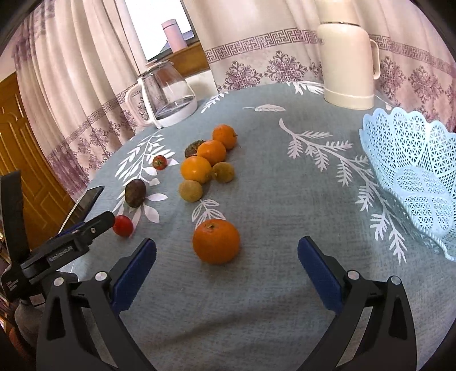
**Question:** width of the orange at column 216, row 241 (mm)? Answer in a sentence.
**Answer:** From the image, the width of the orange at column 216, row 241 is estimated at 39 mm.

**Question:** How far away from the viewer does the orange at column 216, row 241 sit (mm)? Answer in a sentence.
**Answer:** Measured from the camera, the orange at column 216, row 241 is 129 mm away.

